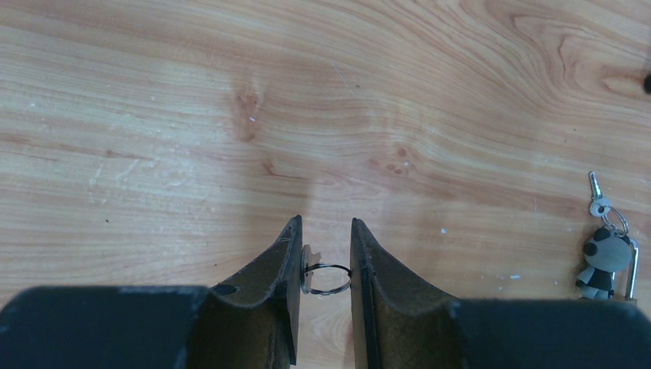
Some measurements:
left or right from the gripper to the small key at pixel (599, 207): Right
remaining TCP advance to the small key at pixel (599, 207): 6.1 cm
